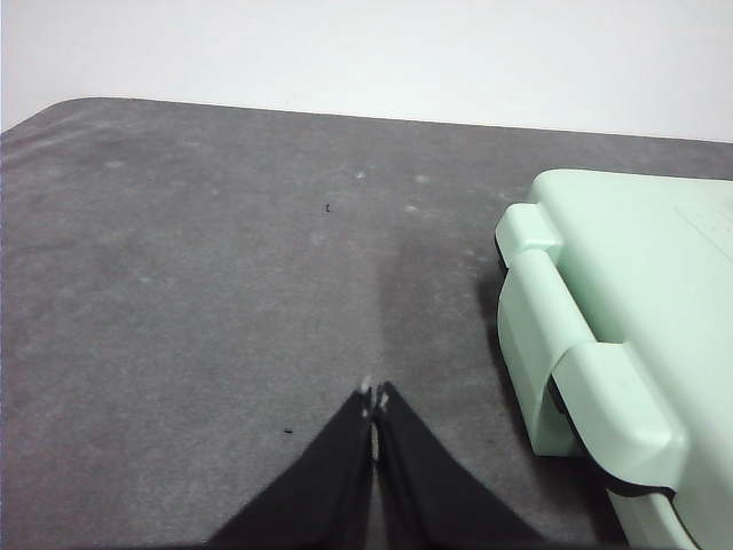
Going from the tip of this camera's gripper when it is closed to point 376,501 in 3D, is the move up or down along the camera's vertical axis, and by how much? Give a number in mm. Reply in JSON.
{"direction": "down", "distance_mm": 69}

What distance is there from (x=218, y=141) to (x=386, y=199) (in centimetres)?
21.9

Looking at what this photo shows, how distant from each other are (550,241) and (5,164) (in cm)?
48.9

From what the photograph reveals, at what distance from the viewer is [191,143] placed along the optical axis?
560mm

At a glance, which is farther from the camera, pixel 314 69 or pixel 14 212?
pixel 314 69

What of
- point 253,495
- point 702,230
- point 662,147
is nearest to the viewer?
point 253,495

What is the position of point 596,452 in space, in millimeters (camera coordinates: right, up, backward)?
(76, -61, -181)

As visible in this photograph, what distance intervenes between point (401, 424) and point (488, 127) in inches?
25.49

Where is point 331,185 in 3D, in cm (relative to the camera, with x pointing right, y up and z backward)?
(-4.2, 8.7, -49.7)

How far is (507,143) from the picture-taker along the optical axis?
25.16 inches

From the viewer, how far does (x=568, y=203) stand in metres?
0.29

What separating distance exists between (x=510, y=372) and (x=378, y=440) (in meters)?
0.19

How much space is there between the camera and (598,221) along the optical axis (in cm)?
27.3

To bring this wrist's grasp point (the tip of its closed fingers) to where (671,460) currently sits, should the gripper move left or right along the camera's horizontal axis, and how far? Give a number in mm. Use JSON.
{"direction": "right", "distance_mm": 94}

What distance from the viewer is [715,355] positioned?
188mm

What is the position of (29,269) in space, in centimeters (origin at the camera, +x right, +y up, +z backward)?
(-23.0, 0.4, -34.8)

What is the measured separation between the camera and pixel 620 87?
0.68m

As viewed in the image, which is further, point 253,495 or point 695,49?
point 695,49

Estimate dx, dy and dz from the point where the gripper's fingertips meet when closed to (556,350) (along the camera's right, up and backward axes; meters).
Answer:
(0.073, -0.001, -0.091)

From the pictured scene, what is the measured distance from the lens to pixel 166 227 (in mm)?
406

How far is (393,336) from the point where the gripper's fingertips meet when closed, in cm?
19.8

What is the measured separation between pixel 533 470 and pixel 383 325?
123 millimetres

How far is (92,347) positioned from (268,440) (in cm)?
12.1

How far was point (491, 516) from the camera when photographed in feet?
0.23

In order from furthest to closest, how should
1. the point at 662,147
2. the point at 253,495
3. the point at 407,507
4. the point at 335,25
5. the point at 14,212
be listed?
the point at 662,147 → the point at 335,25 → the point at 14,212 → the point at 253,495 → the point at 407,507

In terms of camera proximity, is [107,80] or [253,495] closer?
[253,495]

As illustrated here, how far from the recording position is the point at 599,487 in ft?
0.79
